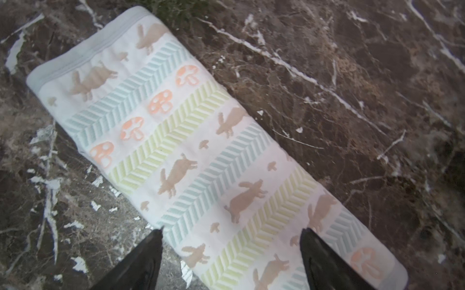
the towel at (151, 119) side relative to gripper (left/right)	left
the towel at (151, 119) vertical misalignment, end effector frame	up by 3 cm
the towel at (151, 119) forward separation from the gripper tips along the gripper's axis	10 cm
